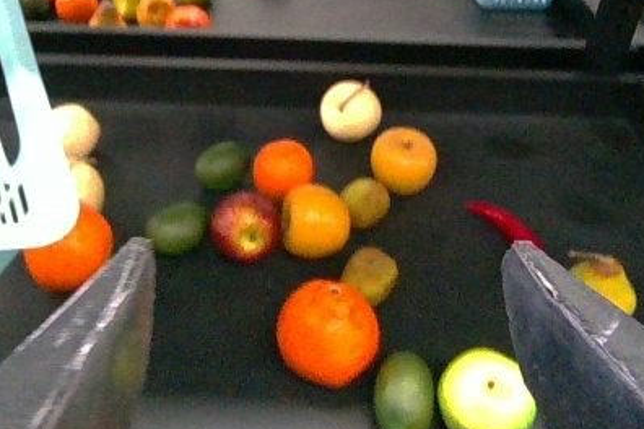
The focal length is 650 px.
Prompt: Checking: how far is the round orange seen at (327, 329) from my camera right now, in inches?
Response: approximately 23.5 inches

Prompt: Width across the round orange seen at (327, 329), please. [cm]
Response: approximately 9.8 centimeters

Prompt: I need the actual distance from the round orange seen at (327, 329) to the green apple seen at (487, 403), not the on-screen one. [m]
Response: approximately 0.151 meters

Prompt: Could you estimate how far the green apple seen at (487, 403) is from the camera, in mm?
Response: approximately 563 millimeters

